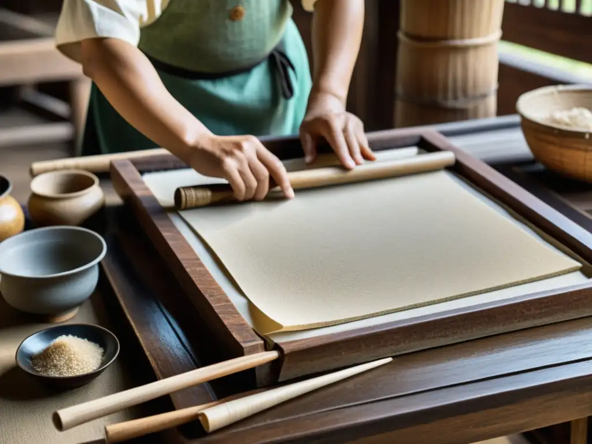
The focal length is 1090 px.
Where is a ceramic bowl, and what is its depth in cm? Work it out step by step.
Position in the image: (74, 330)
Opposite edges: (16, 356), (119, 345)
Span in the image = √((119 - 16)² + (356 - 345)²) = 104 px
True span ≈ 12.9 cm
Depth = focal length × true span / span in the image = 1090 × 12.9 / 104 = 135.2 cm
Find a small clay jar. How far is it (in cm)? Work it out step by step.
Position in the image: (65, 198)
Opposite edges: (28, 204), (102, 191)
Span in the image = √((102 - 28)² + (204 - 191)²) = 75 px
True span ≈ 11.1 cm
Depth = focal length × true span / span in the image = 1090 × 11.1 / 75 = 161.3 cm
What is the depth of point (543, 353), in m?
1.315
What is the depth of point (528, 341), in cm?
133.5
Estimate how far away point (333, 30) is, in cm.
191.7
